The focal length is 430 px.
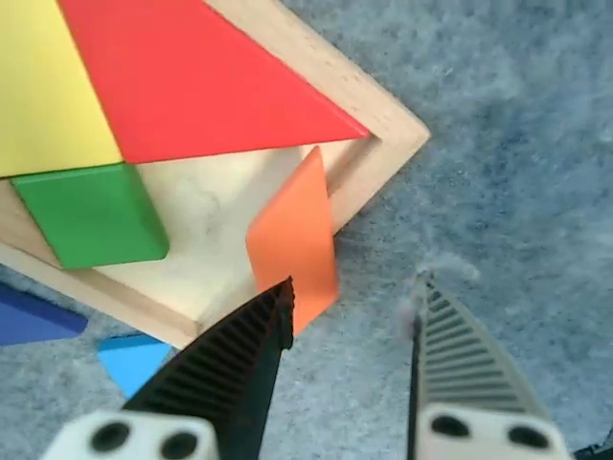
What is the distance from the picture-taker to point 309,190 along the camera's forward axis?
0.118 meters

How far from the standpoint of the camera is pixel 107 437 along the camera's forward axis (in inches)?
2.89

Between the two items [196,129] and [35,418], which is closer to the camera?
[196,129]

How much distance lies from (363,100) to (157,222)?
7.5 cm

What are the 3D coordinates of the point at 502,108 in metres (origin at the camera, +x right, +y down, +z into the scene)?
(0.053, -0.034, 0.119)

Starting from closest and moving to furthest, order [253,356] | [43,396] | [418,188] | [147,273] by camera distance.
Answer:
[253,356] → [418,188] → [147,273] → [43,396]

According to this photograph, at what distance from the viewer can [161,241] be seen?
0.458ft

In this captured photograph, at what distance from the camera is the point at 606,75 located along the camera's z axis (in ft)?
0.370

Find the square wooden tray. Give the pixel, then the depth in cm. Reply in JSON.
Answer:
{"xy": [384, 115], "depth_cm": 11.2}

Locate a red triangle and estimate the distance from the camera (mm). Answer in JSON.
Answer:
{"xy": [200, 73], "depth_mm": 107}

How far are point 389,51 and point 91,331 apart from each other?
0.506 ft

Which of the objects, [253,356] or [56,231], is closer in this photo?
[253,356]

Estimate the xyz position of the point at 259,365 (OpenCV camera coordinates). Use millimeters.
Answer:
(-11, 31, 100)

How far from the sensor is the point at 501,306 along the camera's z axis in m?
0.158

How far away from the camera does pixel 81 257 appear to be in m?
0.141

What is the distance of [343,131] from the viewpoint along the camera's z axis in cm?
11.4

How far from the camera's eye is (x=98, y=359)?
0.615ft

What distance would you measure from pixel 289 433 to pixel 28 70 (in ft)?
0.605
